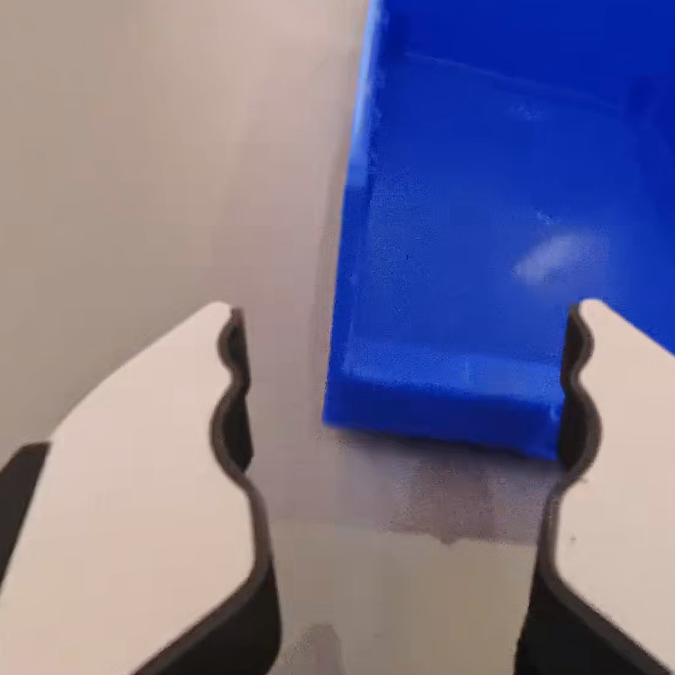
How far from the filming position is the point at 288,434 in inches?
8.68

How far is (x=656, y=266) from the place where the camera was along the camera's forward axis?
0.31 meters

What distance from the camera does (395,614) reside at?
187mm

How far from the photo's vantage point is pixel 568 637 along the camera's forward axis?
6.7 cm

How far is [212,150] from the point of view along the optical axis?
311 millimetres

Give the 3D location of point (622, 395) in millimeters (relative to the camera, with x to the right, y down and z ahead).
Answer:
(43, 9, 94)

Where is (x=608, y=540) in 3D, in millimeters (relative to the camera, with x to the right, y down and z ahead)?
(31, 23, 72)

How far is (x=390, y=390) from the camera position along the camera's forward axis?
17.9cm

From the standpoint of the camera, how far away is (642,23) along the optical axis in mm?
364

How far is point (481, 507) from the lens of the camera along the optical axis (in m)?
0.21

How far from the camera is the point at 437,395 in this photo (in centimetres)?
18.0
